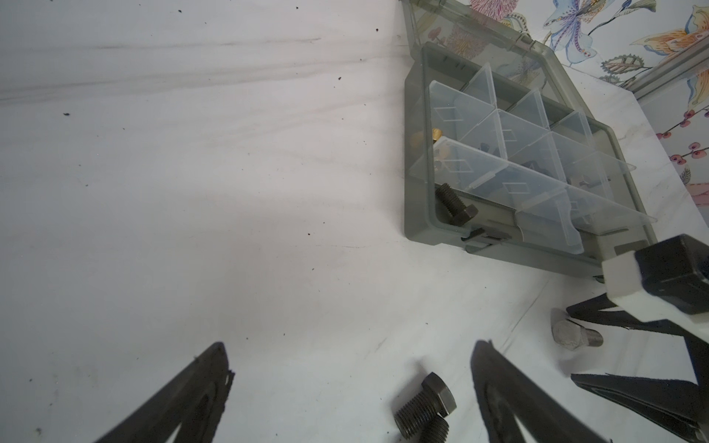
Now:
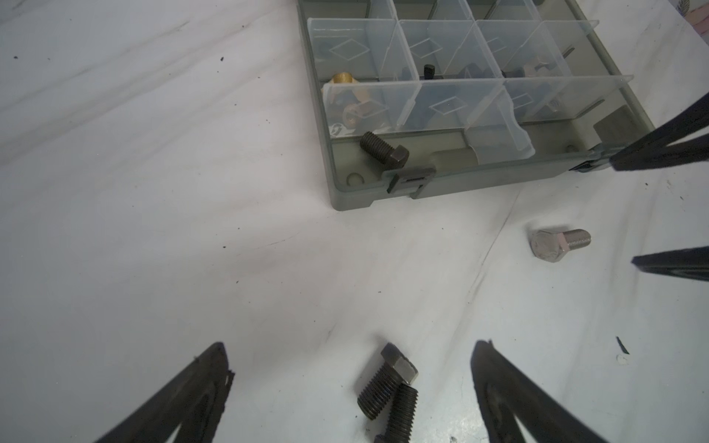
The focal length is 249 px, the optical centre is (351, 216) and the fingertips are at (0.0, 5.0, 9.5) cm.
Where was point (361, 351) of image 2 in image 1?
[403, 372]
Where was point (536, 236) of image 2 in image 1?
[559, 323]
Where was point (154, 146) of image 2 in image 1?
[270, 126]
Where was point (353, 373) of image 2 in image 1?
[393, 391]
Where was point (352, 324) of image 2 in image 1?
[400, 344]
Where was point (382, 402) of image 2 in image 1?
[419, 425]
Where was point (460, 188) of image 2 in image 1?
[508, 258]
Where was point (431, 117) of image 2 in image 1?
[494, 191]
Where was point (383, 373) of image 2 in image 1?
[424, 398]
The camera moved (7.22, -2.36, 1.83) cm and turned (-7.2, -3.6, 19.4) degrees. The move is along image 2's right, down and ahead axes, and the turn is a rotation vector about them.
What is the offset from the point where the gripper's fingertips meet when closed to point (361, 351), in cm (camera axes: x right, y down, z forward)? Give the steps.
Same point in image 1: (403, 372)
Lens distortion: small
Corrected for the turn = (403, 372) rotated by (7.2, 3.6, -19.4) degrees = (458, 308)
Disparity in x = 458 - 361 = 97 px
Pixels from centre = 458 - 351 = 107 px
Depth = (focal length * move right - pixels from centre * move ahead) / disparity = (249 * 7.22 - 107 * 1.83) / 97 = (1797.78 - 195.81) / 97 = 1601.97 / 97 = 16.5 cm
Right of the camera ~ 0.7 cm
Down from the camera ~ 8.4 cm
From the fingertips = (right, down, depth) - fingertips = (0.7, 8.4, 16.5) - (0.0, 5.0, 9.5) = (0.7, 3.4, 7.0) cm
Is that point where the fingertips would close? no
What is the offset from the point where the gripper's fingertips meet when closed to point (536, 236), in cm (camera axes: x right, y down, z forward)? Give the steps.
Same point in image 1: (559, 323)
Lens distortion: small
Corrected for the turn = (559, 323) rotated by (7.2, 3.6, -19.4) degrees = (600, 215)
Disparity in x = 600 - 536 = 64 px
Pixels from centre = 600 - 351 = 249 px
Depth = (focal length * move right - pixels from centre * move ahead) / disparity = (249 * 7.22 - 249 * 1.83) / 64 = (1797.78 - 455.67) / 64 = 1342.11 / 64 = 21.0 cm
Right of the camera = (x - centre x) * depth / focal length = (536 - 351) * 21.0 / 249 = 15.6 cm
Down from the camera = (y - centre y) * depth / focal length = (236 - 216) * 21.0 / 249 = 1.7 cm
From the fingertips = (right, down, depth) - fingertips = (15.6, 1.7, 21.0) - (0.0, 5.0, 9.5) = (15.6, -3.3, 11.5) cm
Is that point where the fingertips would close? no
